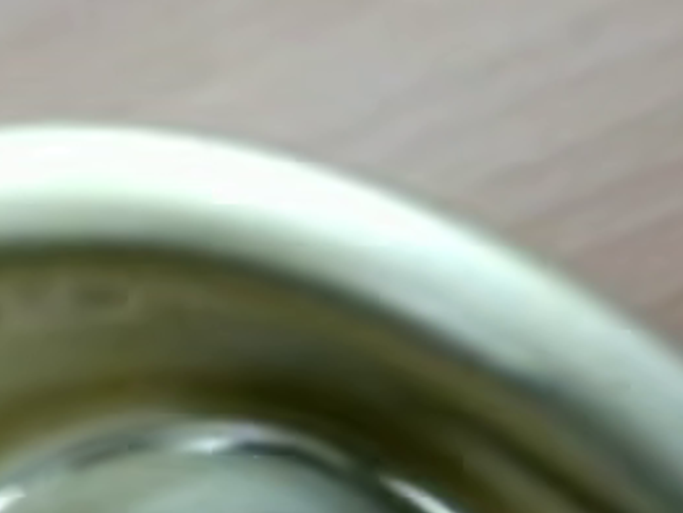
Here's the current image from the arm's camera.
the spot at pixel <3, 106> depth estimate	165 mm
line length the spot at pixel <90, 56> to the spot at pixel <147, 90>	12 mm
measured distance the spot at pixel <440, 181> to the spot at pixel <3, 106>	73 mm
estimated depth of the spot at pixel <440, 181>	154 mm
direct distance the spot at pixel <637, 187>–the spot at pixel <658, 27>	24 mm
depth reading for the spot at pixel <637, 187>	150 mm
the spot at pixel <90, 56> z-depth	165 mm
